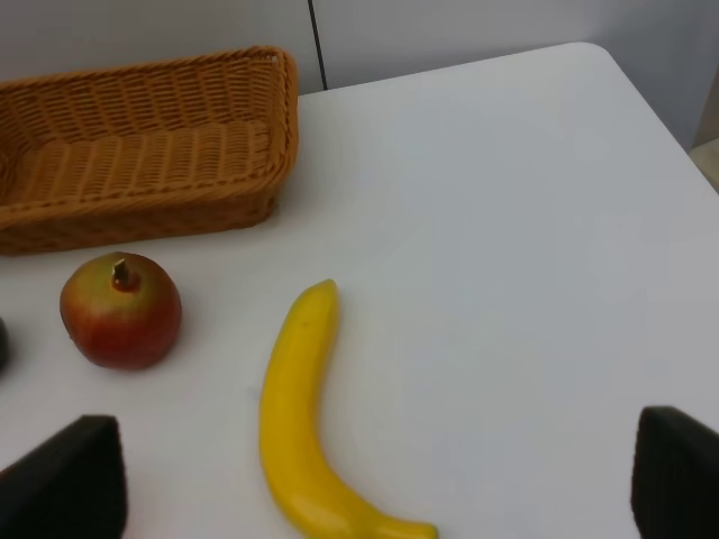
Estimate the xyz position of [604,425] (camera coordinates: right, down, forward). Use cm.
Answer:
(14.2, 8.7, 39.2)

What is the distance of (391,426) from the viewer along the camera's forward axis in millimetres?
407

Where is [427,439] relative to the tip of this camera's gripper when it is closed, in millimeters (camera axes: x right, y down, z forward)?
(37, 66, 278)

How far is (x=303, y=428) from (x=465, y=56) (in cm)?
42.6

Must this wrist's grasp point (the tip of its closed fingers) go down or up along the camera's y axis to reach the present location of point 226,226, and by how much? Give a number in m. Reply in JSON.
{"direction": "up", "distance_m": 0.068}

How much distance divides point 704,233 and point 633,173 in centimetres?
7.6

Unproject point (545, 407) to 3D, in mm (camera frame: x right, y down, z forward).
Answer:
(112, 79, 404)

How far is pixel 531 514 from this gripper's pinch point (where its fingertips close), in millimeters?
276

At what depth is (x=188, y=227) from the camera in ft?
1.73

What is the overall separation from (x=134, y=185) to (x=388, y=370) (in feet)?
0.98

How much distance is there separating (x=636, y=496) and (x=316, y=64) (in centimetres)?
58.6

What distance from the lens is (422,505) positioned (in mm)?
372

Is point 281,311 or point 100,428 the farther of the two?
point 281,311

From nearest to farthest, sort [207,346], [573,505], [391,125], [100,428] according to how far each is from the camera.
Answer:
1. [100,428]
2. [573,505]
3. [207,346]
4. [391,125]

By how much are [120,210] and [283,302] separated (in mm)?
132

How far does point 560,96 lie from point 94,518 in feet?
1.91

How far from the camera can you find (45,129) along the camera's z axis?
631 millimetres

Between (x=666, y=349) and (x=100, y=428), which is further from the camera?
(x=666, y=349)

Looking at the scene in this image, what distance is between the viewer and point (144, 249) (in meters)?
0.54

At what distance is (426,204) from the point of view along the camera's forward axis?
0.53 metres

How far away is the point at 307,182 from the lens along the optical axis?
569 millimetres

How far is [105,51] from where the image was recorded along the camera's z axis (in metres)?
0.62

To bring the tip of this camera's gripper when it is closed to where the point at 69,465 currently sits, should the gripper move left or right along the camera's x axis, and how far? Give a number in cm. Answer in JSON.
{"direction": "left", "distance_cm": 4.6}

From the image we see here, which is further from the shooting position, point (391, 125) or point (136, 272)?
point (391, 125)

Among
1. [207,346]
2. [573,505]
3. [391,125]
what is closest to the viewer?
[573,505]

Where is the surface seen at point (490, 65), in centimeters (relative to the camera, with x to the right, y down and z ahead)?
(12.8, -20.0, 65.4)

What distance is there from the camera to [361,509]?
14.08 inches
